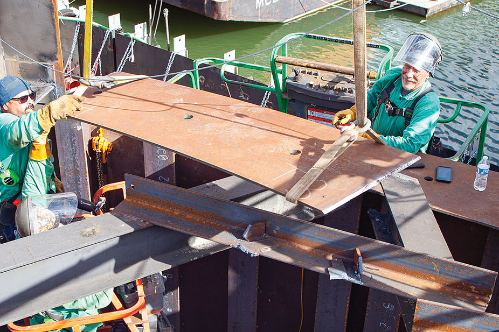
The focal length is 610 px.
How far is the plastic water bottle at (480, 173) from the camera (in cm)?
475.8
